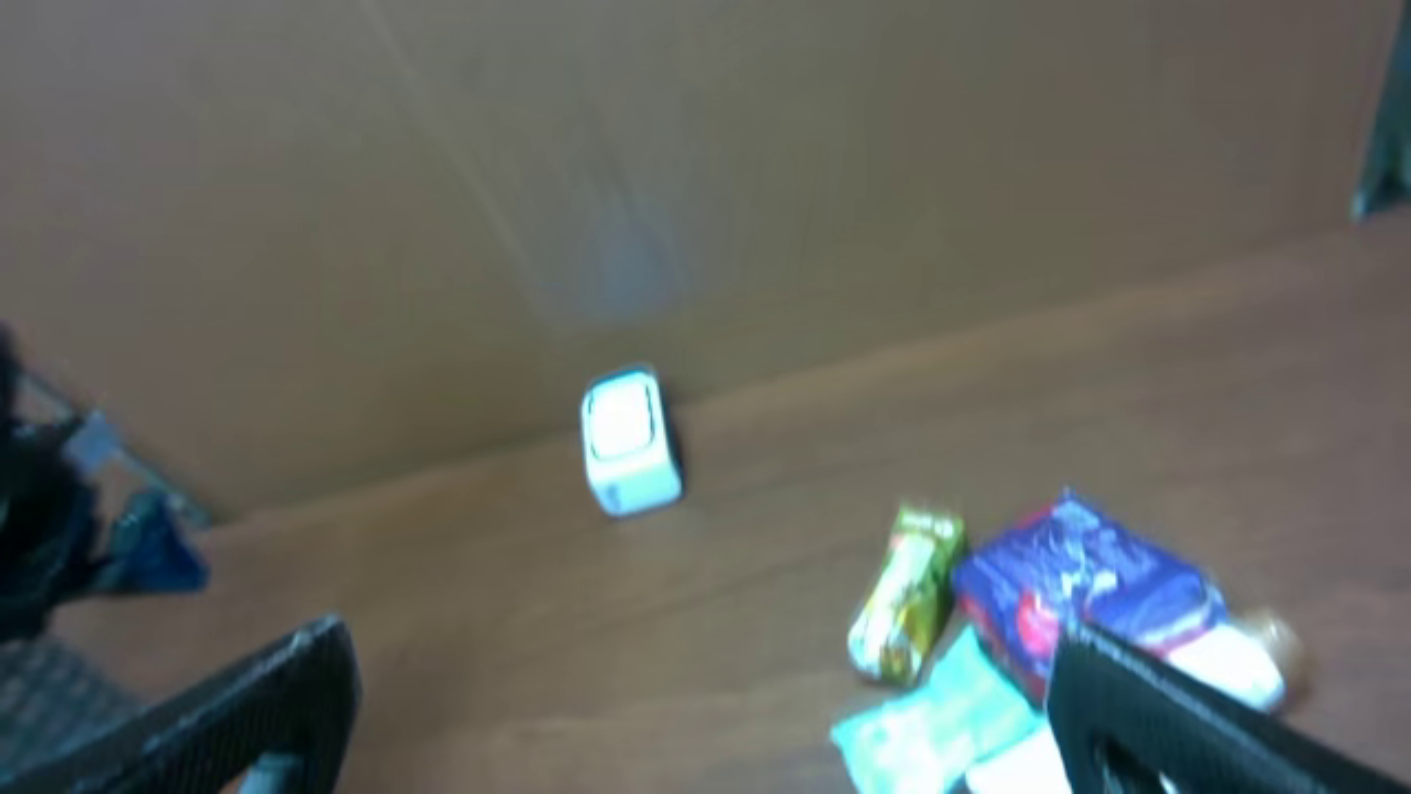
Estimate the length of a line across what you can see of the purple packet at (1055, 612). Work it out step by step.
True span ≈ 12.7 cm
Edge pixels: (993, 653), (1158, 547)
Apparent span = √((1158 − 993)² + (653 − 547)²) = 196 px
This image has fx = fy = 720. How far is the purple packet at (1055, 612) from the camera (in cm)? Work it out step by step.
Depth = focal length × true span / apparent span = 720 × 12.7 / 196 = 46.7 cm
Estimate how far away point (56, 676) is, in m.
0.59
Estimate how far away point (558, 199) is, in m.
0.71
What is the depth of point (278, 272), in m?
0.79
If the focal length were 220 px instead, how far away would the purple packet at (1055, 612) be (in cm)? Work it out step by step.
Depth = focal length × true span / apparent span = 220 × 12.7 / 196 = 14.3 cm
